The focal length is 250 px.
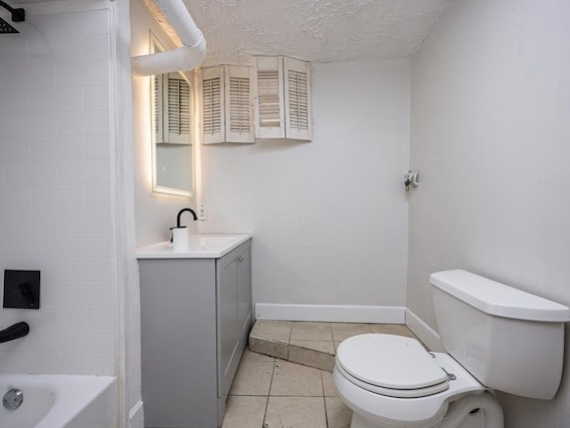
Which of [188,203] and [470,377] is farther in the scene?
[188,203]

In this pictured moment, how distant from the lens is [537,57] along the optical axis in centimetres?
91

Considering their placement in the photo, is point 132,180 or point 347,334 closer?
point 132,180

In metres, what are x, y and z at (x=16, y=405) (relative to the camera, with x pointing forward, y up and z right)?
(1.03, -0.79, -1.10)

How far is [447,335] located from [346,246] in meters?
1.06

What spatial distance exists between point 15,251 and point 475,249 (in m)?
2.14

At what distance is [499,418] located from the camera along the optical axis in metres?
0.96

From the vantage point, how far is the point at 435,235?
5.31ft

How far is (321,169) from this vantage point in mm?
2085

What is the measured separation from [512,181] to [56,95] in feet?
6.45

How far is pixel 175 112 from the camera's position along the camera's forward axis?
68.0 inches

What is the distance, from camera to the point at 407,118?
6.59 ft

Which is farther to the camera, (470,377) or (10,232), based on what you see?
(10,232)

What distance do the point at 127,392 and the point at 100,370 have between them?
6.1 inches

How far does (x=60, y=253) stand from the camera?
1.11 metres

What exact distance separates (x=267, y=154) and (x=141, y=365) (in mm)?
1616

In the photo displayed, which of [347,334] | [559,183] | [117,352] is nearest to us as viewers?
[559,183]

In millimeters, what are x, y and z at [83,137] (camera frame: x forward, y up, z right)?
(1091, 332, -876)

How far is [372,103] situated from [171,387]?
90.1 inches

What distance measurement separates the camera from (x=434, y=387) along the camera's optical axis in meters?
0.89

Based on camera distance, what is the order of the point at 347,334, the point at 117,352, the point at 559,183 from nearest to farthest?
the point at 559,183 → the point at 117,352 → the point at 347,334

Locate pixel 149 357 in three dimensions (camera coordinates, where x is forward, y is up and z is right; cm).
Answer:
(121, -69, -65)

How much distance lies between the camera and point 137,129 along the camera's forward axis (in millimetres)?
1322
